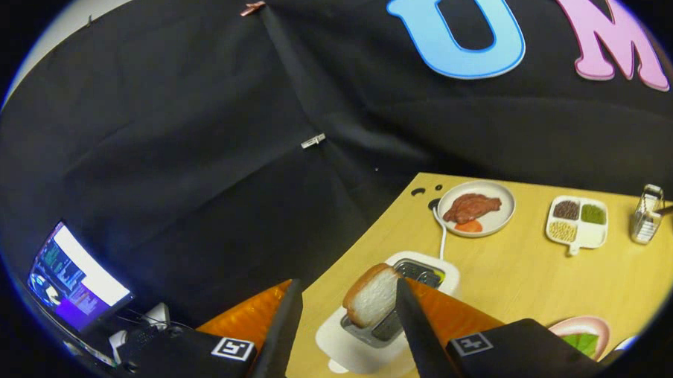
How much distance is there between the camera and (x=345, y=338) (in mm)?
252

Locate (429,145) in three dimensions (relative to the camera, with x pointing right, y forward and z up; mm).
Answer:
(306, 757, 166)

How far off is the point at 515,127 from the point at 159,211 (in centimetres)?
106.6

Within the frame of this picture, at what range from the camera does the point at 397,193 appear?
1000mm

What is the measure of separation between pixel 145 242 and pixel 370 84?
0.95 meters

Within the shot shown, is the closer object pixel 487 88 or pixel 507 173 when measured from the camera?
pixel 487 88

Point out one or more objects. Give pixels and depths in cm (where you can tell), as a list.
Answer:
- pink plate (600, 327)
- lit monitor (75, 277)
- metal rack (645, 222)
- wooden table (522, 274): 35.1 cm
- white toaster (343, 350): 23.9 cm
- white plate (499, 196): 55.2 cm

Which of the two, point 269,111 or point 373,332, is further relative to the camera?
point 269,111

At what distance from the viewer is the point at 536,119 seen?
43.1 centimetres

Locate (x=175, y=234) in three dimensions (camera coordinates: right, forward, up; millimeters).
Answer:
(-529, 661, -171)

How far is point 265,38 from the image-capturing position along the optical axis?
2.492 feet

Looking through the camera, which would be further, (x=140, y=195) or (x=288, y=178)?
(x=288, y=178)

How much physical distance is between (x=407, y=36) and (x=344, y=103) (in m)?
0.40

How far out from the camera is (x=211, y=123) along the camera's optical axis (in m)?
0.70

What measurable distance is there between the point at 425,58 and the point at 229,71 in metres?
0.64

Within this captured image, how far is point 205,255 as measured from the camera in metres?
0.73

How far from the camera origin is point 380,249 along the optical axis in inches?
24.11

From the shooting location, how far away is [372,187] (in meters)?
1.07
